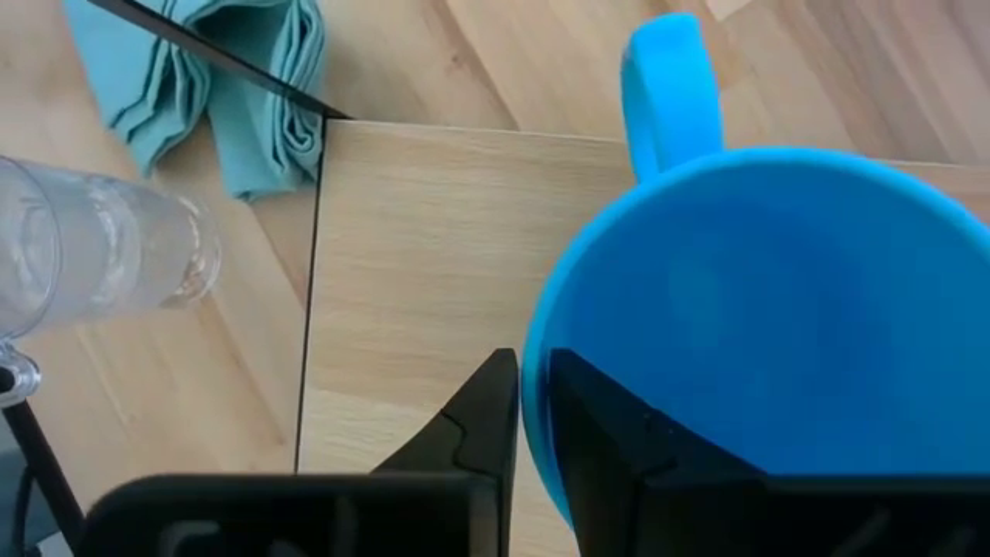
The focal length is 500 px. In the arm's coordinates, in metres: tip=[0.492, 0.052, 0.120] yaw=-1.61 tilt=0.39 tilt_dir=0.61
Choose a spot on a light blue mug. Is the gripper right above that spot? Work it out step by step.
Light blue mug: pixel (768, 291)
Spot straight below the gripper: (578, 310)
Error right in the image ≈ 0.056 m
Error up in the image ≈ 0.015 m
Image right, in the arm's axes = (cos(yaw), sin(yaw)) = (cos(-1.61), sin(-1.61)) = (-0.039, -0.999)
Image up, in the arm's axes = (-sin(yaw), cos(yaw)) = (0.999, -0.039)
Move = error right · image right + error up · image up = 0.056 · (-0.039, -0.999) + 0.015 · (0.999, -0.039) = (0.013, -0.057) m
New position = tip + move = (0.492, 0.052) + (0.013, -0.057) = (0.505, -0.005) m
Length of the move = √(0.013² + (-0.057)²) = 0.058 m
Lined up (within 0.02 m)? 0.058 ≥ 0.02, so no
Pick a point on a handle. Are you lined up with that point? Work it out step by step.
Handle: pixel (672, 113)
Spot straight below the gripper: (578, 310)
Error right in the image ≈ 0.026 m
Error up in the image ≈ 0.051 m
Image right, in the arm's axes = (cos(yaw), sin(yaw)) = (cos(-1.61), sin(-1.61)) = (-0.039, -0.999)
Image up, in the arm's axes = (-sin(yaw), cos(yaw)) = (0.999, -0.039)
Move = error right · image right + error up · image up = 0.026 · (-0.039, -0.999) + 0.051 · (0.999, -0.039) = (0.050, -0.028) m
New position = tip + move = (0.492, 0.052) + (0.050, -0.028) = (0.542, 0.024) m
Length of the move = √(0.050² + (-0.028)²) = 0.057 m
Lined up (within 0.02 m)? 0.057 ≥ 0.02, so no
